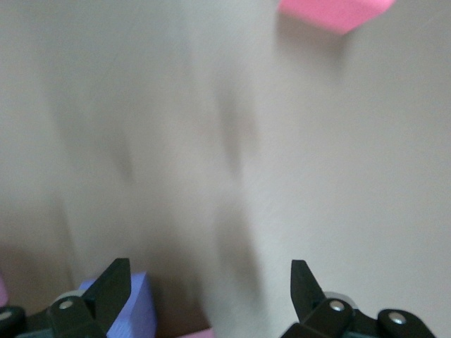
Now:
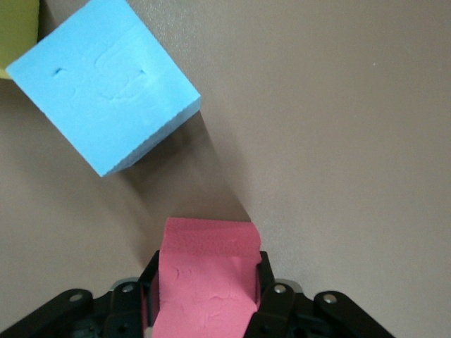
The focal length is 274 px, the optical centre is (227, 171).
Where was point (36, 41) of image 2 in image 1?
out of view
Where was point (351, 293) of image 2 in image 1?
[446, 76]
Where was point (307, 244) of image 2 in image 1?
[431, 11]
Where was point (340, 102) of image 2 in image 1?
out of view
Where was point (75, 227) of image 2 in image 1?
out of view
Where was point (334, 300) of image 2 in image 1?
on the gripper
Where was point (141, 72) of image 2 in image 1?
out of view
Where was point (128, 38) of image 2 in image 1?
out of view
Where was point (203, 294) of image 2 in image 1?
out of view
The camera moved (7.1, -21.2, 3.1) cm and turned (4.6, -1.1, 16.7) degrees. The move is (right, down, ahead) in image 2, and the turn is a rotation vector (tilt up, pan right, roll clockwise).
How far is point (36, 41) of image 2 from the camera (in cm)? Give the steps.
In image 1: out of view, so can't triangulate
Depth ≈ 16.8 cm
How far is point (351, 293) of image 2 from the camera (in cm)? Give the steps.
In image 1: (446, 76)
Lens distortion: small
Without the rotation = (446, 76) rotated by (-4.6, 1.1, -16.7) degrees = (414, 41)
Disparity in y = 41 − 293 = -252 px
Pixels from centre = 41 − 171 = -130 px
Depth = (focal length × move down − pixels from centre × move ahead) / disparity = (274 × (-21.2) − (-130) × 3.1) / (-252) = (-5808.8 − (-403)) / (-252) = -5405.8 / (-252) = 21.5 cm
